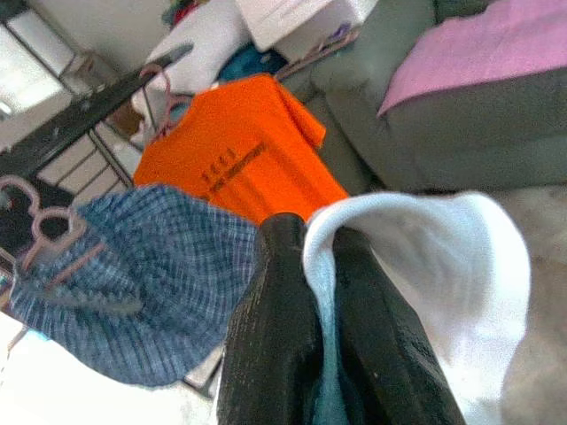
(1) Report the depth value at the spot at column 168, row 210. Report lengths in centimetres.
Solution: Estimated at 63.4 cm.
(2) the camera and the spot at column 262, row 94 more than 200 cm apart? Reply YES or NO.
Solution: NO
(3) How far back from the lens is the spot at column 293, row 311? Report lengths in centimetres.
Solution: Around 6.1 cm.
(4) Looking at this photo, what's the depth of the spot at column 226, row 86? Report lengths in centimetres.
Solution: About 75.8 cm.
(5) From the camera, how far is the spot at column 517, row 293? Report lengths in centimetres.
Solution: Around 9.0 cm.
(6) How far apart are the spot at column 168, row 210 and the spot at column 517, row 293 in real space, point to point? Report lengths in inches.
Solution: That's roughly 23.8 in.
